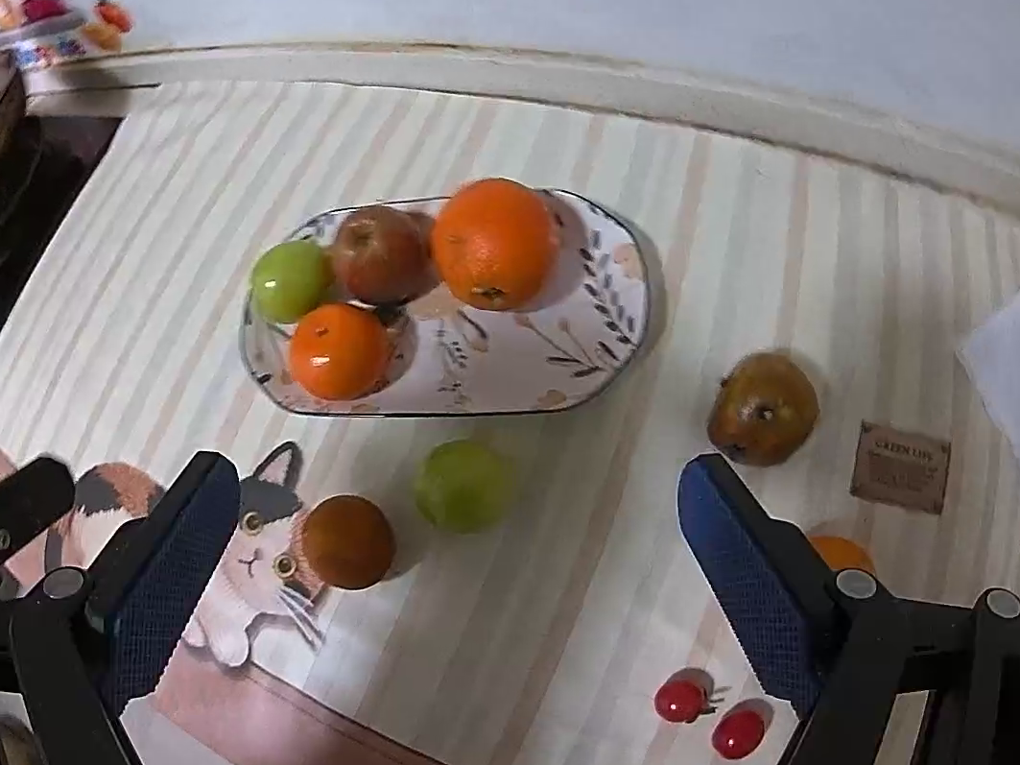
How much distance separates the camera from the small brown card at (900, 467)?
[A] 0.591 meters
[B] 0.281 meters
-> [B] 0.281 meters
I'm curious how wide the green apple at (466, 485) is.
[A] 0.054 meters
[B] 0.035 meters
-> [A] 0.054 meters
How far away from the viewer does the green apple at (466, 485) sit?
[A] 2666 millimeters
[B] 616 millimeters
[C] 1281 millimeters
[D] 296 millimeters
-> [D] 296 millimeters
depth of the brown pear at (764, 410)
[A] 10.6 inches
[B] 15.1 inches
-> [A] 10.6 inches
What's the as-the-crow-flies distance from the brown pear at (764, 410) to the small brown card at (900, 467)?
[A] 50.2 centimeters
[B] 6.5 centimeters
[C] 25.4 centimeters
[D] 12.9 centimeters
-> [D] 12.9 centimeters
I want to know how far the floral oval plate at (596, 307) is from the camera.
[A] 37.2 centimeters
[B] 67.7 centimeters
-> [A] 37.2 centimeters
